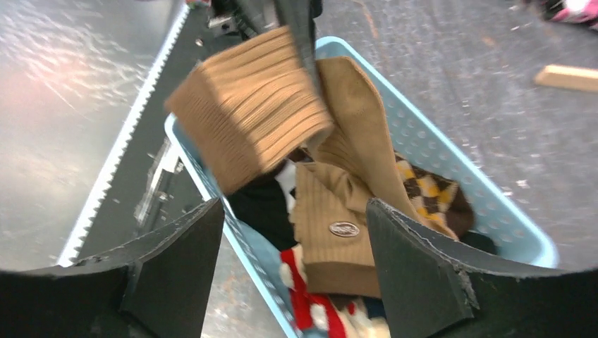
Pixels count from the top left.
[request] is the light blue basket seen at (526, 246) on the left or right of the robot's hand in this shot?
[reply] right
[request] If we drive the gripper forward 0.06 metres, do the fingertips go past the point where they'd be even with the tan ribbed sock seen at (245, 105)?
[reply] yes
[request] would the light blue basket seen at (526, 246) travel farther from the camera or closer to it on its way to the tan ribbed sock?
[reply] closer
